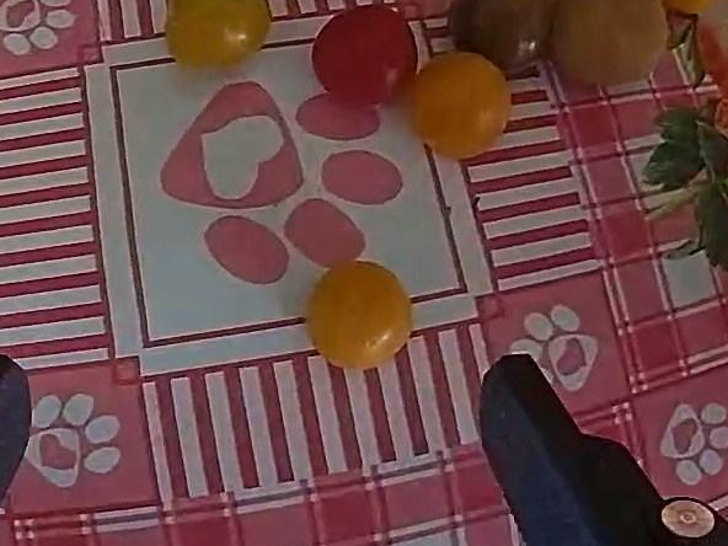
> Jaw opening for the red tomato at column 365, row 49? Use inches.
Around 0.8 in, I'd say.
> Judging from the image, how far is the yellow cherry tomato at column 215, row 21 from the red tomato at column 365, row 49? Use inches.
Roughly 1.2 in.
